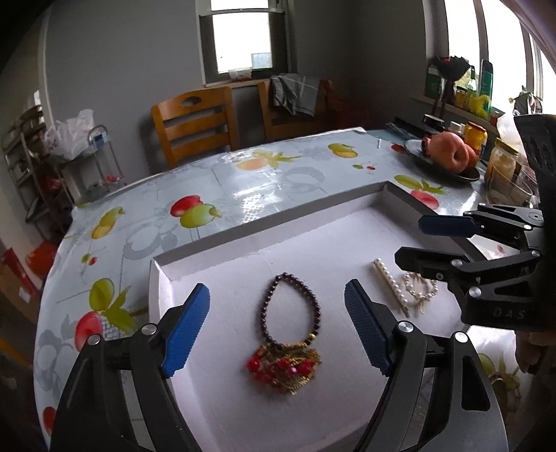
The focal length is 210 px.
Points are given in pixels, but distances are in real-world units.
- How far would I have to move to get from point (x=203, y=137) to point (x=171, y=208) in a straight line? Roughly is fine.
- ~900 mm
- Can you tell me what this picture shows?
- A gripper with blue-tipped jaws is held over a shallow white box containing a few small beaded items, on a table with a fruit-patterned cover.
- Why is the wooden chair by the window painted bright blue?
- It isn't blue; the chair is a brown, orange-toned wood.
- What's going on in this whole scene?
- A table in a room with grey walls is covered with a fruit-patterned cloth, and a white open box sits on it with a few small beaded items inside. Two black grippers with blue tips reach in, one from the bottom of the view and one from the right. Wooden chairs, a window and a cluttered ledge with bottles are in the background.
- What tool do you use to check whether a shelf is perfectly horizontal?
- A spirit level
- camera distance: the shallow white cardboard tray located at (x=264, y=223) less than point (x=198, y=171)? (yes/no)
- yes
